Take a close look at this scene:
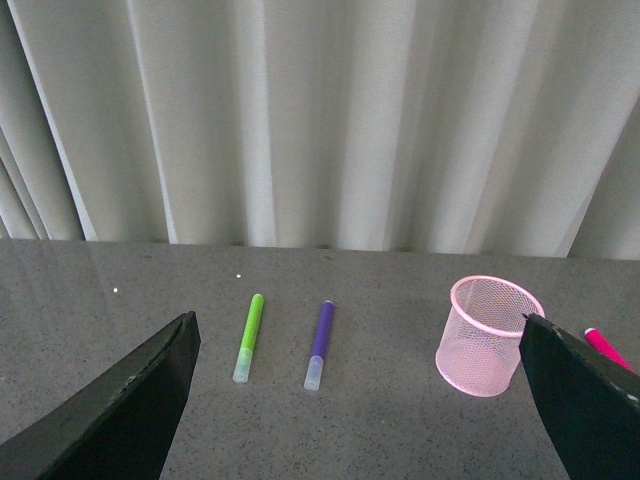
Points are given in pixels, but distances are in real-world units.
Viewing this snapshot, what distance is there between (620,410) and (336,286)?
1.666ft

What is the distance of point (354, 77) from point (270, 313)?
1.076 ft

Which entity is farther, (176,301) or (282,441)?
(176,301)

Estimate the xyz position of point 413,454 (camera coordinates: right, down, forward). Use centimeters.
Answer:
(8.5, 19.0, 36.1)

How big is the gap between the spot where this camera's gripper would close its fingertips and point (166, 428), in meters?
0.05

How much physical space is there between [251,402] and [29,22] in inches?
19.87

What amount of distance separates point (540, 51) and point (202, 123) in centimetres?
46.4

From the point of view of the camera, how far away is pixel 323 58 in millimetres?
514

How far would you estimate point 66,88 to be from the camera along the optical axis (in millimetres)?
519

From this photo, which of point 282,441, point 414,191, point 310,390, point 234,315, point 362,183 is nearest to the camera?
point 282,441

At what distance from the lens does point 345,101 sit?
54.7cm

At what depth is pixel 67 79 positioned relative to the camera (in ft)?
1.69

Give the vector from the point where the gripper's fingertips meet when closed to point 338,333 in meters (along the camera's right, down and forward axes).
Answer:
(0.014, 0.087, 0.392)

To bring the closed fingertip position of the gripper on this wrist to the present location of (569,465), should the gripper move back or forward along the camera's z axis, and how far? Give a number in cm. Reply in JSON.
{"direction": "back", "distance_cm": 1.8}

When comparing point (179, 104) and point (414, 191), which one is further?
point (414, 191)

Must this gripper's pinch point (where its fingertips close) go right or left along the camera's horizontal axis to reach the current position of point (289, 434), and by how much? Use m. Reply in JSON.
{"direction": "left", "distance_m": 0.037}

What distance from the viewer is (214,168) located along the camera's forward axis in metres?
0.61

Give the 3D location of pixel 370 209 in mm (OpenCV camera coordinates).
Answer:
(78, -56, 620)

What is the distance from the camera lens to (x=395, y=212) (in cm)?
63.6

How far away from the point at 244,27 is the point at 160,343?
49.7 cm

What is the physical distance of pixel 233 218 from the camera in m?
0.67

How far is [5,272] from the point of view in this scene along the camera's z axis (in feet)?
1.89

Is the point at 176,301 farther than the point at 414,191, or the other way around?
the point at 414,191

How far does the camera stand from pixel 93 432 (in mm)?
61

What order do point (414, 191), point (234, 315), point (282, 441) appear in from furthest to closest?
point (414, 191) > point (234, 315) > point (282, 441)

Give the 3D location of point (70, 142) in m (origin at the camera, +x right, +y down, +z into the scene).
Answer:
(-0.348, -0.144, 0.552)

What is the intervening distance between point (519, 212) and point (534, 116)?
0.520 feet
